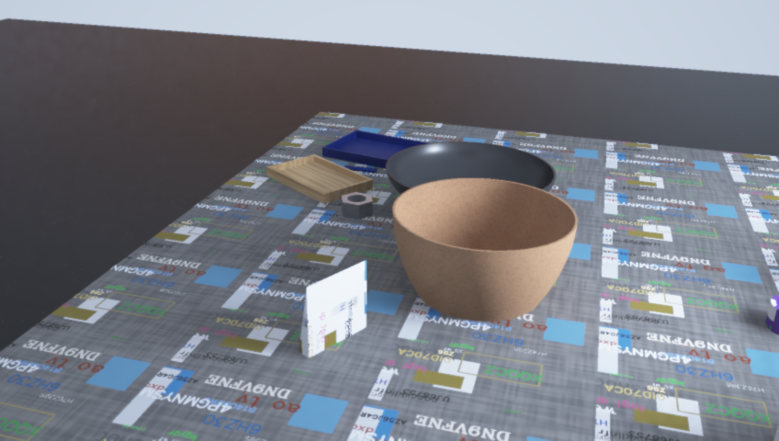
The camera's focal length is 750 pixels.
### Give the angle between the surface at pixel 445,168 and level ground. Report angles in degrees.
40

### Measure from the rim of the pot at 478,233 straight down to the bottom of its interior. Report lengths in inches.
2.8

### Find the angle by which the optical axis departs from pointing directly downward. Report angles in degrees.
66

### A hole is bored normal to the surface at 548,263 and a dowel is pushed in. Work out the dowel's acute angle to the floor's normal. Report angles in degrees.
81

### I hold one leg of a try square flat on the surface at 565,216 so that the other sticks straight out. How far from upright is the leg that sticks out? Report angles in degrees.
85

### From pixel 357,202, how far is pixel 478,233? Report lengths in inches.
5.8

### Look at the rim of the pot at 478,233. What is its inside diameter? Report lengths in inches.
6.0

